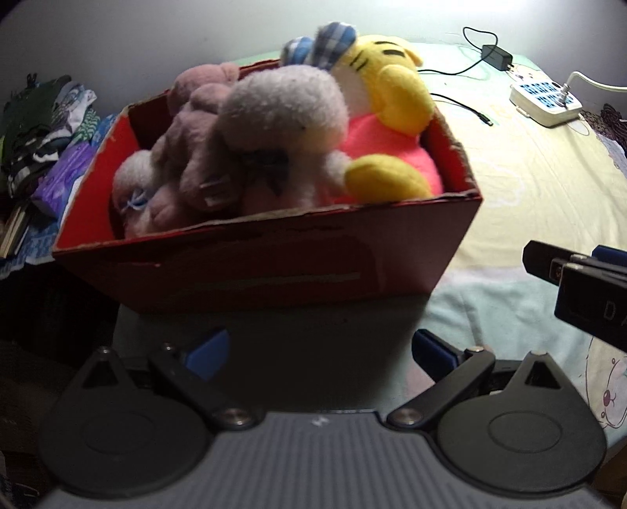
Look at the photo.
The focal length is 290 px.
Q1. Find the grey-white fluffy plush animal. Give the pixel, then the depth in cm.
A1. [282, 106], 13.4 centimeters

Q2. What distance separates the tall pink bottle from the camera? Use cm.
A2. I don't see a tall pink bottle.

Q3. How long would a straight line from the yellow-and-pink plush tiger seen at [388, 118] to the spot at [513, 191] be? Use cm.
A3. The direct distance between the yellow-and-pink plush tiger seen at [388, 118] and the spot at [513, 191] works out to 22.5 centimeters.

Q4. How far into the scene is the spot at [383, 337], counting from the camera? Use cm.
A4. As far as I can tell, the spot at [383, 337] is 22.9 centimeters from the camera.

